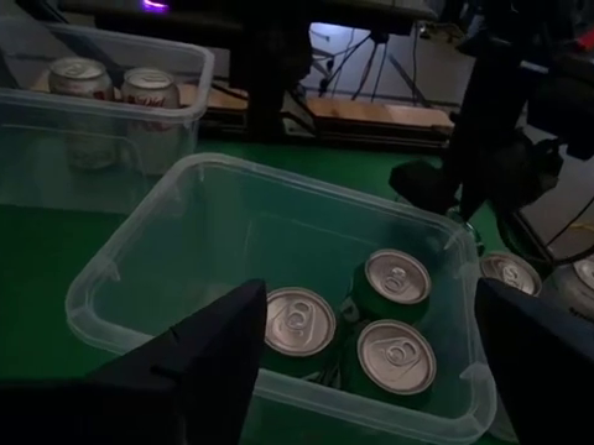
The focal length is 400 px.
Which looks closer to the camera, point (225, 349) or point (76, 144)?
point (225, 349)

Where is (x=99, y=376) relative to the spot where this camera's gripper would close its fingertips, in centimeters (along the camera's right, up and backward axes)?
(-4.6, -0.3, 4.8)

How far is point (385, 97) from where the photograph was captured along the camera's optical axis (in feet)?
9.578

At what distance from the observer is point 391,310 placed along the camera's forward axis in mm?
292

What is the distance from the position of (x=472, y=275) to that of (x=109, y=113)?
34.3 cm

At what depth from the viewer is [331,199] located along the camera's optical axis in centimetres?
35.1

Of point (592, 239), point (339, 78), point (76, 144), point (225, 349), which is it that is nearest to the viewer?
point (225, 349)

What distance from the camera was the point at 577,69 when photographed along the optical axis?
314mm

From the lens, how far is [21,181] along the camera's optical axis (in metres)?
0.436

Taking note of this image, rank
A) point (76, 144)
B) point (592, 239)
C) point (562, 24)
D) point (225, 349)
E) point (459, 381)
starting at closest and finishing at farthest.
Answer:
point (225, 349)
point (459, 381)
point (562, 24)
point (76, 144)
point (592, 239)

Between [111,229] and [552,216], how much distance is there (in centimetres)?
235.5

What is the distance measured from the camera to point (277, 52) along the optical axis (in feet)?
1.826

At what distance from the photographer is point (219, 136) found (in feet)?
2.094

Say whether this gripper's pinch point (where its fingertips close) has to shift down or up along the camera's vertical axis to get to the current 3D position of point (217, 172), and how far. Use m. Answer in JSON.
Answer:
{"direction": "up", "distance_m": 0.062}

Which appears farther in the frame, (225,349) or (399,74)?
(399,74)

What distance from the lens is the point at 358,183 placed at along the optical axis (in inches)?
23.97

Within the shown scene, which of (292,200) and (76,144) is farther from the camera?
(76,144)

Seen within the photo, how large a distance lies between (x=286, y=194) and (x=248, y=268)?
9.6 cm

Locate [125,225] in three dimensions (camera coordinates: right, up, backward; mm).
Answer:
(-110, -2, -268)

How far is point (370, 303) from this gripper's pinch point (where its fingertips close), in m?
0.197

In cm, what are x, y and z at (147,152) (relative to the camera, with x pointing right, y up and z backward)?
(-15.2, 7.2, -42.5)

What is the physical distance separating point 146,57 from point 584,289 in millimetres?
545

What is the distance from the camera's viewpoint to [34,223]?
0.457 meters

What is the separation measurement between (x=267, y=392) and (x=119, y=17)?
0.832 m

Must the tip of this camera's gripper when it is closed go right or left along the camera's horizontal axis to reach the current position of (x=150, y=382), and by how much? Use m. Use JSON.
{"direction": "left", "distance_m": 0.038}

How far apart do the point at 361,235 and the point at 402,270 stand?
59mm

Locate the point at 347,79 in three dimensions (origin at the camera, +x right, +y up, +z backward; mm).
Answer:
(373, 1054, -2970)
